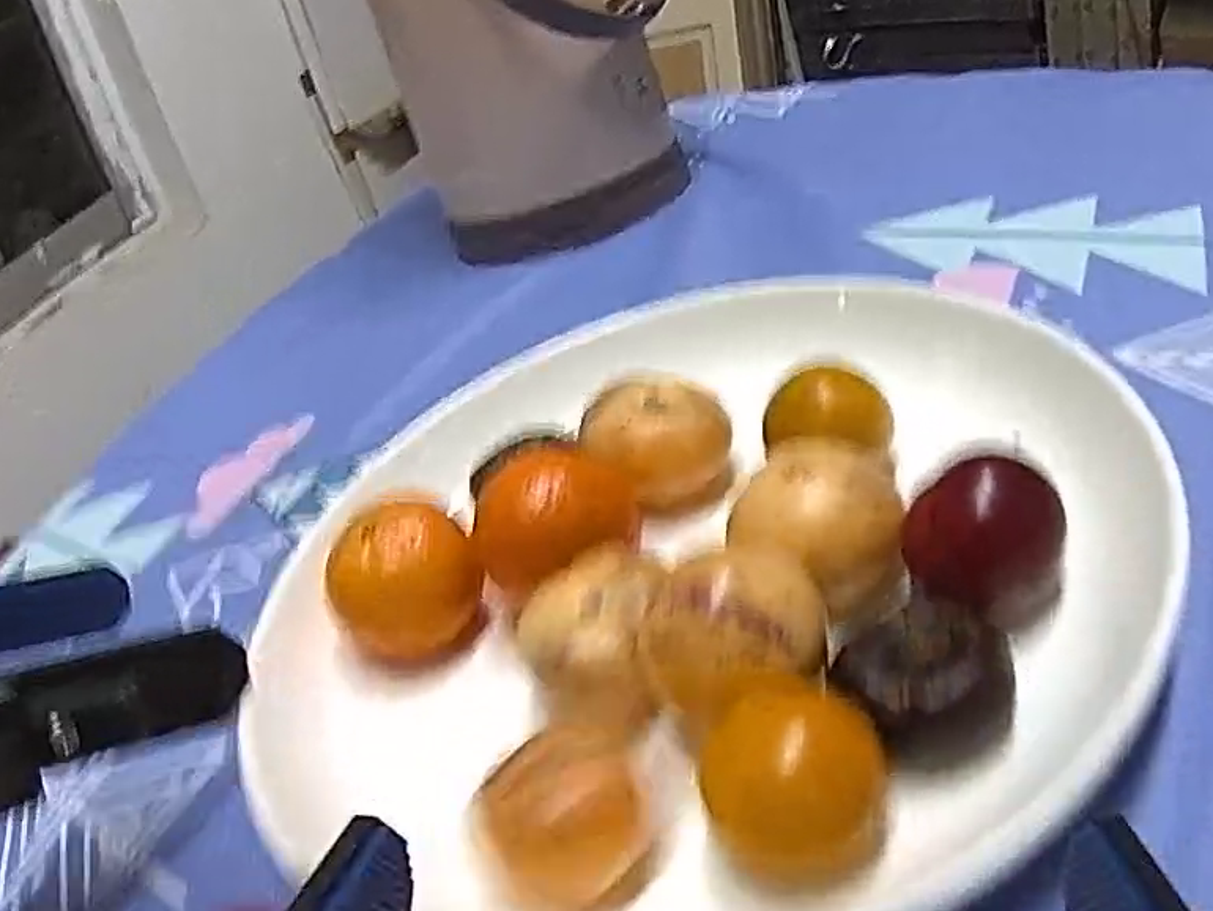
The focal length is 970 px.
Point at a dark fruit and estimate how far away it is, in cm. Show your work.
Position in the image: (928, 667)
Opposite edges: (881, 620), (986, 741)
Apparent size = √((986 - 881)² + (741 - 620)²) = 160 px
True size ≈ 3.5 cm
Distance = focal length · true size / apparent size = 970 · 3.5 / 160 = 21.2 cm
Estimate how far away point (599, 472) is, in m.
0.260
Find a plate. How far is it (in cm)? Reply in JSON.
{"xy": [342, 738], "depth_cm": 25.4}
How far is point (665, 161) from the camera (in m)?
0.551
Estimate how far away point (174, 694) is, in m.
0.146
